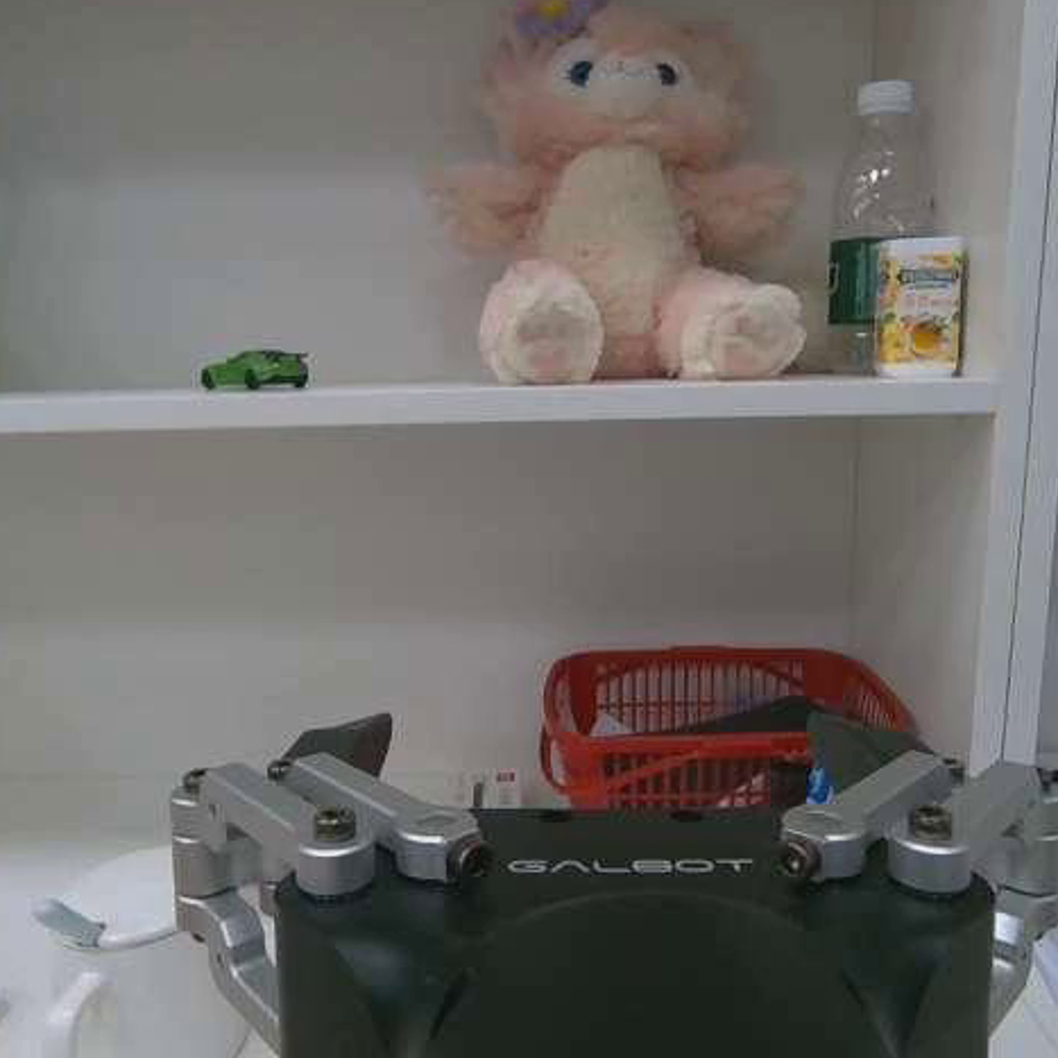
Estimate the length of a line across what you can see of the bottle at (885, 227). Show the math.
True size ≈ 5.9 cm
Edge pixels: (833, 222), (930, 232)
Apparent size = sqrt((930 - 833)^2 + (232 - 222)^2) = 98 px
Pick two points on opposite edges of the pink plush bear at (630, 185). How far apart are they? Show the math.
True size ≈ 23.5 cm
Edge pixels: (433, 195), (791, 178)
Apparent size = sqrt((791 - 433)^2 + (195 - 178)^2) = 358 px
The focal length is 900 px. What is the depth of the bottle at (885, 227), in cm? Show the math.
Depth = focal length * true size / apparent size = 900 * 5.9 / 98 = 54.2 cm
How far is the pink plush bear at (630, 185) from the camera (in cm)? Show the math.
Depth = focal length * true size / apparent size = 900 * 23.5 / 358 = 59.1 cm
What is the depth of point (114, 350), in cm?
71.8
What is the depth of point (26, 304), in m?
0.713
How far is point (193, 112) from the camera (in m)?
0.681
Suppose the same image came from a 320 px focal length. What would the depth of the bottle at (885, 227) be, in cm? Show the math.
Depth = focal length * true size / apparent size = 320 * 5.9 / 98 = 19.3 cm
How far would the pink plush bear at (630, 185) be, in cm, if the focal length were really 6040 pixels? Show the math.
Depth = focal length * true size / apparent size = 6040 * 23.5 / 358 = 396.5 cm
